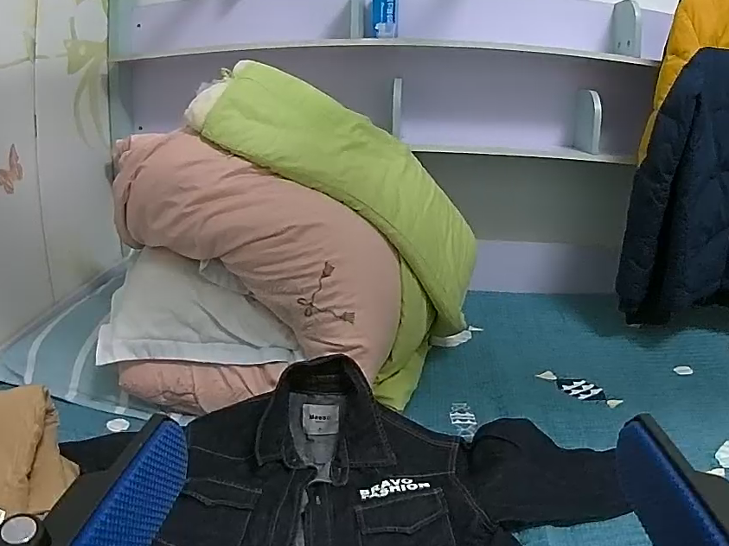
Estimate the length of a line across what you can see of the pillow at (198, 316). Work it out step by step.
Real size ~ 15.4 cm
Opposite edges: (198, 265), (198, 362)
Apparent size = 362 - 265 = 97 px
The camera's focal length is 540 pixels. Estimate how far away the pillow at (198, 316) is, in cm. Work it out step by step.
Distance from the camera = focal length * real size / apparent size = 540 * 15.4 / 97 = 85.7 cm
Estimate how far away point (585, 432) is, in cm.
83.2
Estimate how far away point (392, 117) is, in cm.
116.4
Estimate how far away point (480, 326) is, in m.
1.189
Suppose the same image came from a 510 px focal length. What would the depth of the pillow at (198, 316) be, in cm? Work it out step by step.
Distance from the camera = focal length * real size / apparent size = 510 * 15.4 / 97 = 81.0 cm
